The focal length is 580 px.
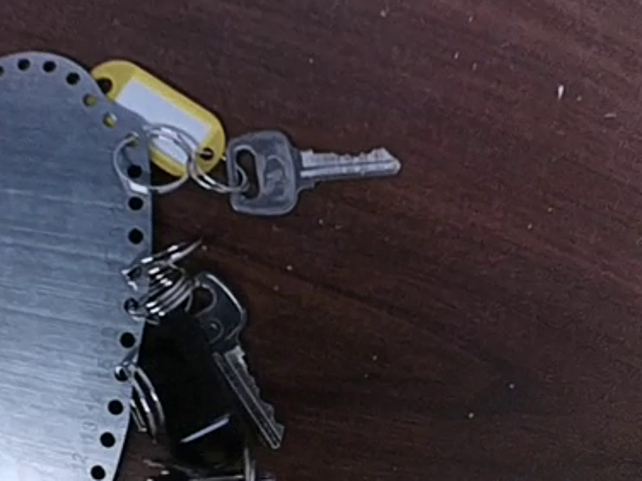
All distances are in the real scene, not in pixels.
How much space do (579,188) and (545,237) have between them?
2.5 cm

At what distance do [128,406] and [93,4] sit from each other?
12.8cm

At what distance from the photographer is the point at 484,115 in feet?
0.622

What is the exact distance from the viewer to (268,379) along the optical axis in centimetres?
16.0

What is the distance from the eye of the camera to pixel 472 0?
7.81 inches

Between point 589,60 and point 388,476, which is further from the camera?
point 589,60

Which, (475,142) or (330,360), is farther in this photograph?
(475,142)

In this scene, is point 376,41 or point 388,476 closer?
point 388,476

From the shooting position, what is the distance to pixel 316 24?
183 mm

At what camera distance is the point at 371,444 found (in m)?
0.162

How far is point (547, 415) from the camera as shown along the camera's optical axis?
0.176 meters

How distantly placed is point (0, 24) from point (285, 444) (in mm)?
161

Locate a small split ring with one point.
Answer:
(246,468)

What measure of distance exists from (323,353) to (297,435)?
0.025 m

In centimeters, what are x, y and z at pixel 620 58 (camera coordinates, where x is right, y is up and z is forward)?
(12.5, 7.3, 21.0)

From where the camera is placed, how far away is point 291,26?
181mm

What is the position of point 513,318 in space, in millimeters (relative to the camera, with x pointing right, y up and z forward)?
(62, -25, 179)

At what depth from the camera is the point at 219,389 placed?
0.154m
